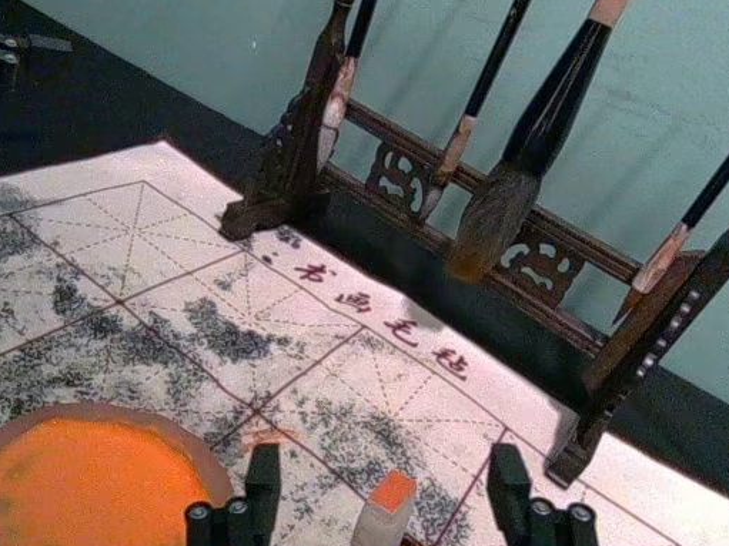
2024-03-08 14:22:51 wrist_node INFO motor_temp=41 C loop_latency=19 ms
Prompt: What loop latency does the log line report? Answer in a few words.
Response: 19 ms

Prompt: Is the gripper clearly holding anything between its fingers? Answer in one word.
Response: Unclear

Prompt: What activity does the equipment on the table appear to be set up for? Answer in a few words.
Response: Chinese calligraphy or stamping

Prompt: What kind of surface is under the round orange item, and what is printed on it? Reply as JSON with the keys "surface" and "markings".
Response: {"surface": "white mat with dark smudges", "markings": "grid lines and Chinese characters"}

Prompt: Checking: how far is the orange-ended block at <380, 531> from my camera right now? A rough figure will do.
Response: 155 millimetres

